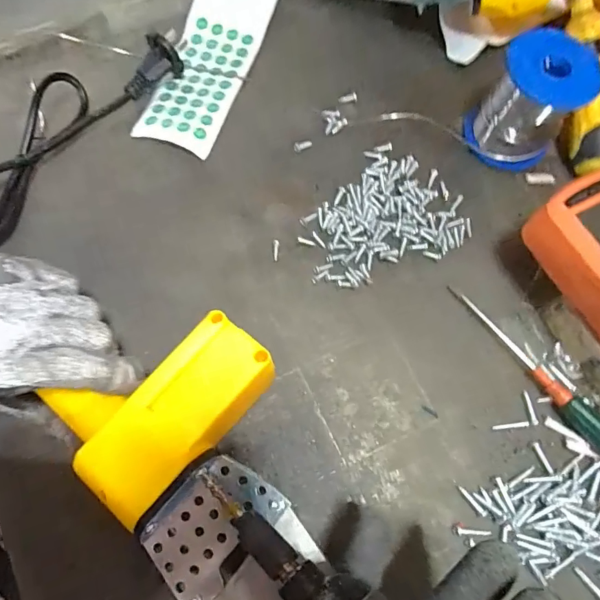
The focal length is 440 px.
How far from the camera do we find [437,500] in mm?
261

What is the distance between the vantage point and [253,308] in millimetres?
300

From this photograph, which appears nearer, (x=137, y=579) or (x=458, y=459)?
(x=137, y=579)

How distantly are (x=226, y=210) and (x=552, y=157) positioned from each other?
0.25 m

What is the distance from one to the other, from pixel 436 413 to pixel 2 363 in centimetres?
25.0

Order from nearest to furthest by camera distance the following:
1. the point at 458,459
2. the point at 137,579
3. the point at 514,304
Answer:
the point at 137,579
the point at 458,459
the point at 514,304

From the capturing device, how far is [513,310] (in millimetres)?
311

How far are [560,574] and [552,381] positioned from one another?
0.11 m

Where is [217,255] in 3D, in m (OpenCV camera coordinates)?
(-0.058, -0.030, 0.309)

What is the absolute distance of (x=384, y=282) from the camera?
0.31 meters

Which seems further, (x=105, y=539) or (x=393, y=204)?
(x=393, y=204)

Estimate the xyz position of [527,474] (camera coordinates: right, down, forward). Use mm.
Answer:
(139, 108, 270)

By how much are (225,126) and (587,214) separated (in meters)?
0.25

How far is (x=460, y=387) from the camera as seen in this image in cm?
28.9

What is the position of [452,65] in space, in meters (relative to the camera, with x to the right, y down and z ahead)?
(0.121, -0.186, 0.386)

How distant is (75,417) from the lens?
22.9 centimetres

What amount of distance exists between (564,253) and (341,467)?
0.18 meters

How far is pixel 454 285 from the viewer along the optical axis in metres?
0.31

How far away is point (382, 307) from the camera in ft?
1.00

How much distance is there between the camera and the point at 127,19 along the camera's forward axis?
0.38 meters

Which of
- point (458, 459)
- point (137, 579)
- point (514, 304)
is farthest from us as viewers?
point (514, 304)

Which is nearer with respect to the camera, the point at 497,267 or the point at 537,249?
the point at 537,249

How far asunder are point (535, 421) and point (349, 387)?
119 millimetres
